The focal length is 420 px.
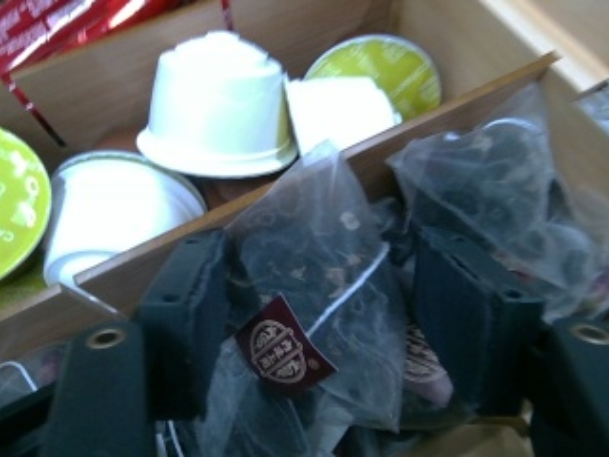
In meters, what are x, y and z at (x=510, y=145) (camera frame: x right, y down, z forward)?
(0.051, -0.020, 0.104)

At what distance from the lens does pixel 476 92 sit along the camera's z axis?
0.113 meters

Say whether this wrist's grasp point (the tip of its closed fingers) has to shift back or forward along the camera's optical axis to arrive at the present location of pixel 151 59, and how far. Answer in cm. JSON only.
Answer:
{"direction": "forward", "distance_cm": 1.9}

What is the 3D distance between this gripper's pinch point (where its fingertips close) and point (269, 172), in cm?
3.0

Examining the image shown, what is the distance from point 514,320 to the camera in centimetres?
6.4

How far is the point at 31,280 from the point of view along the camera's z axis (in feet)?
0.383

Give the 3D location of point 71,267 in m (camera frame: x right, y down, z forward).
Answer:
(-0.063, 0.011, 0.108)

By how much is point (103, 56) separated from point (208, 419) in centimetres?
10.8

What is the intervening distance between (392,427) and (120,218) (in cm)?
8.8

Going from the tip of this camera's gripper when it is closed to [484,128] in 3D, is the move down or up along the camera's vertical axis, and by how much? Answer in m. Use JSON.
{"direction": "up", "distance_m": 0.031}

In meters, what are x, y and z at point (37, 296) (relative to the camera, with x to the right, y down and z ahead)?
(-0.060, 0.015, 0.089)

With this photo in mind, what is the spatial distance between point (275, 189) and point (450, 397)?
6.3 cm

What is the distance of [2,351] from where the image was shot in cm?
9.5

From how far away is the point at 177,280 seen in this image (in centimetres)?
6.9

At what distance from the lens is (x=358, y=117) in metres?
0.125

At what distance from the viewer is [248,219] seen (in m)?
0.099

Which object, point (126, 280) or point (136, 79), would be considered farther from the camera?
point (136, 79)

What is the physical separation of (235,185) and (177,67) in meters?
0.038

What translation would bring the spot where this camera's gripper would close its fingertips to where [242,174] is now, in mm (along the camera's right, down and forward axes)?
(-21, -22, 7)

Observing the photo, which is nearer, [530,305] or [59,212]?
[530,305]

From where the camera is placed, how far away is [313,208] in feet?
0.321

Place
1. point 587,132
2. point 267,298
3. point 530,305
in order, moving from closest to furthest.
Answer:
point 530,305
point 267,298
point 587,132

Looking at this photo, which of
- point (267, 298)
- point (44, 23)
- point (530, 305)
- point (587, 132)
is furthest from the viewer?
point (44, 23)

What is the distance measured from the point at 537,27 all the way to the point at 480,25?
0.64 inches

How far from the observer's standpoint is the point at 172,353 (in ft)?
0.208

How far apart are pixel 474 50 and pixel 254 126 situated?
0.253ft

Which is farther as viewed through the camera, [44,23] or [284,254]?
[44,23]
